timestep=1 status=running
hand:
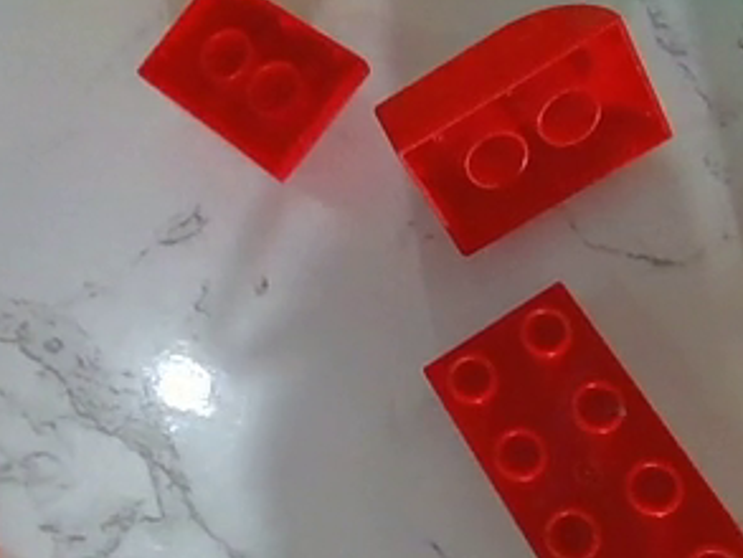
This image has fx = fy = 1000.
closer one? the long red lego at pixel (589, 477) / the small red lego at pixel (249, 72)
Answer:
long red lego
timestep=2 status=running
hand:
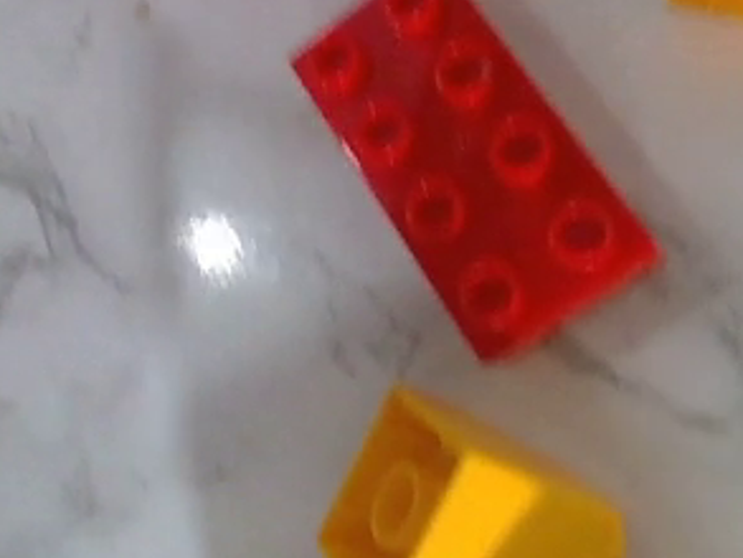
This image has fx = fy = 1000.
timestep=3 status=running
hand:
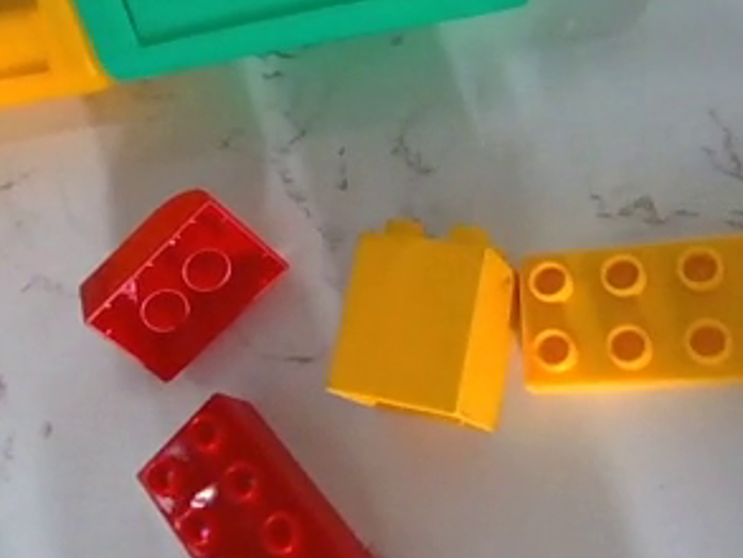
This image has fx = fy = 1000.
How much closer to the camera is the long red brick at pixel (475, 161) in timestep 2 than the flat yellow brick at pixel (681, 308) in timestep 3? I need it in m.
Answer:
0.059
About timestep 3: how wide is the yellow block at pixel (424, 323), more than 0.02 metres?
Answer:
Yes
